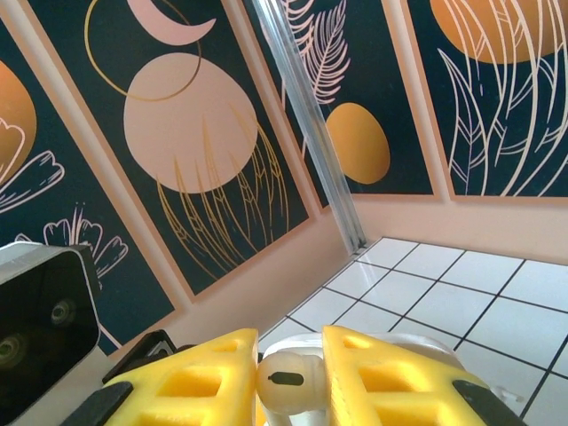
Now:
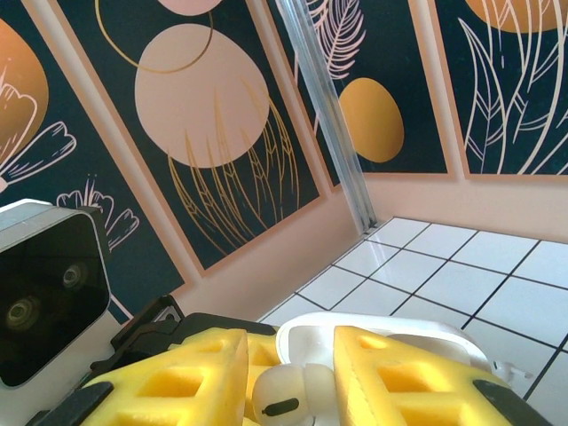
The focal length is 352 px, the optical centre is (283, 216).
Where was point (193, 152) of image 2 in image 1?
[183, 178]
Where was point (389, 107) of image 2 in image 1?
[374, 131]
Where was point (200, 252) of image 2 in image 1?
[190, 278]
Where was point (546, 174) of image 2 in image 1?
[527, 196]
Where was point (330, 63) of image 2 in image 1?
[316, 88]
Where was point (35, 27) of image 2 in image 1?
[24, 59]
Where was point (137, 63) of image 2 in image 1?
[126, 92]
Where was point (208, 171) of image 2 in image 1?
[197, 196]
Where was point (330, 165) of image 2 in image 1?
[319, 187]
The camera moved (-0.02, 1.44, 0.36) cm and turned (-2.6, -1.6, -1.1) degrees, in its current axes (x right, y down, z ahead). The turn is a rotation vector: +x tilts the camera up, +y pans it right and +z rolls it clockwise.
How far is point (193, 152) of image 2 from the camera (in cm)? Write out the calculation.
Match in image 1: (183, 178)
Lens distortion: small
Without the rotation = (183, 178) rotated by (2.6, 1.6, 1.1) degrees = (194, 160)
Parallax in y = 160 - 152 = 8 px, too small to triangulate
Depth by eye ≈ 64.4 cm
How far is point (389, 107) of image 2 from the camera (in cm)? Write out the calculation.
Match in image 1: (374, 131)
Lens distortion: small
Without the rotation = (374, 131) rotated by (2.6, 1.6, 1.1) degrees = (388, 115)
Parallax in y = 115 - 107 = 8 px, too small to triangulate
Depth by eye ≈ 66.6 cm
